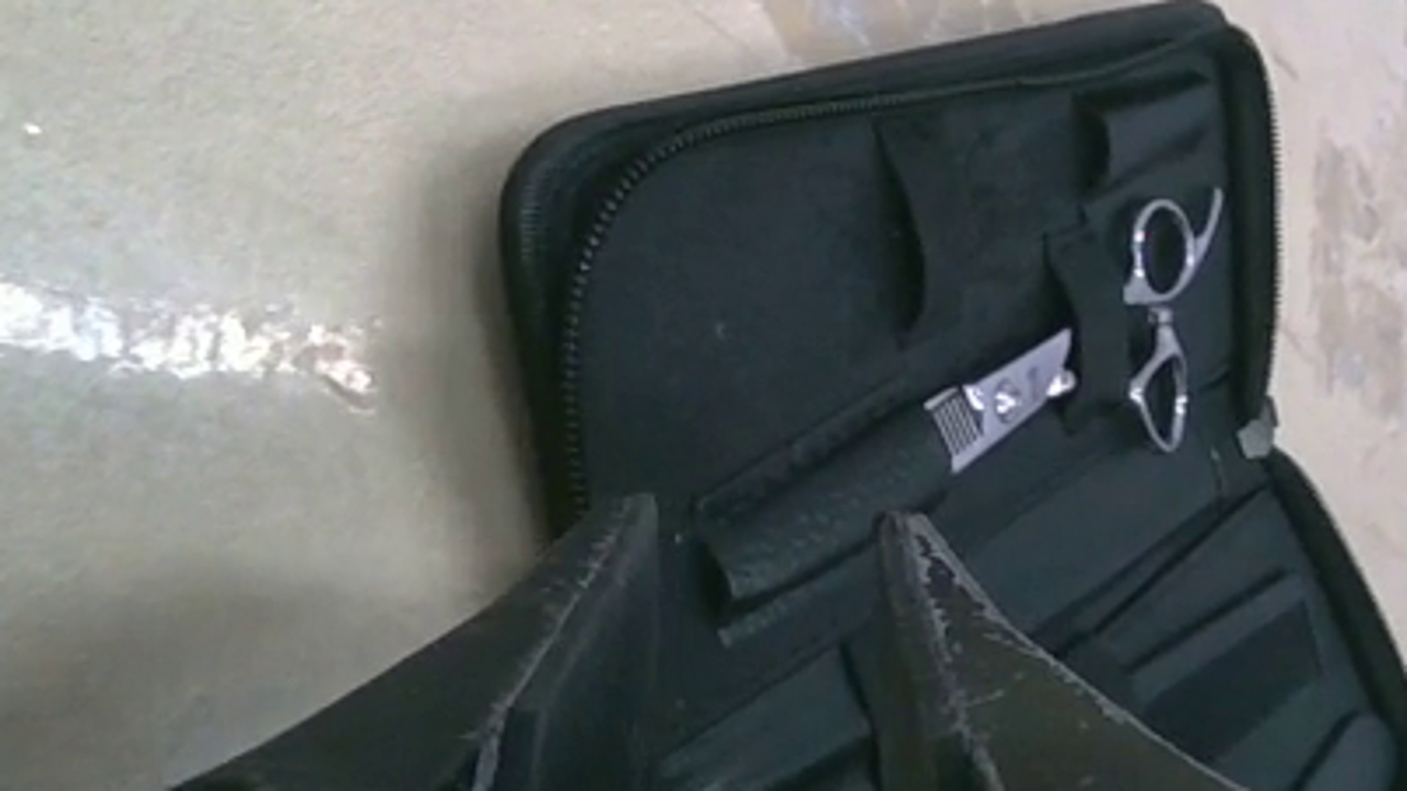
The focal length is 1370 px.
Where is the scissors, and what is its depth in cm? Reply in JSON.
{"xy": [1170, 246], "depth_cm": 30.7}
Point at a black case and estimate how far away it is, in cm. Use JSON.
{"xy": [750, 271], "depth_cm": 21.3}
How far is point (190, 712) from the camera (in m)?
0.157
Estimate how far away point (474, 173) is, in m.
0.192
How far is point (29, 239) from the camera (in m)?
0.149
